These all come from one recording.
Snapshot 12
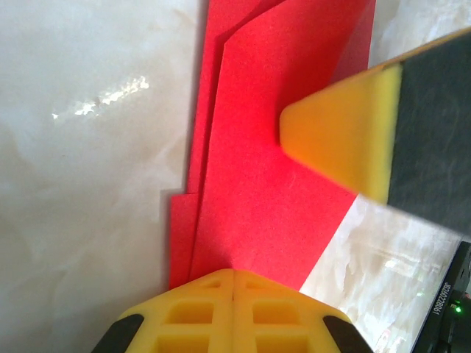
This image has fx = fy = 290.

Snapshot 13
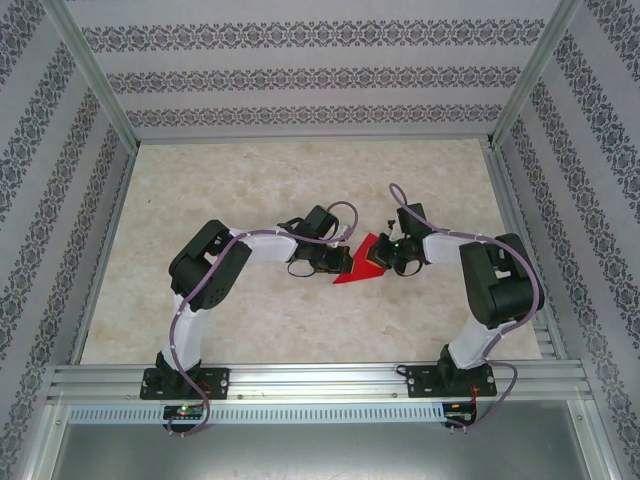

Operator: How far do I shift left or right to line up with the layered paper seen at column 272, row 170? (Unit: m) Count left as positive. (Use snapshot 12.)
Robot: -0.013
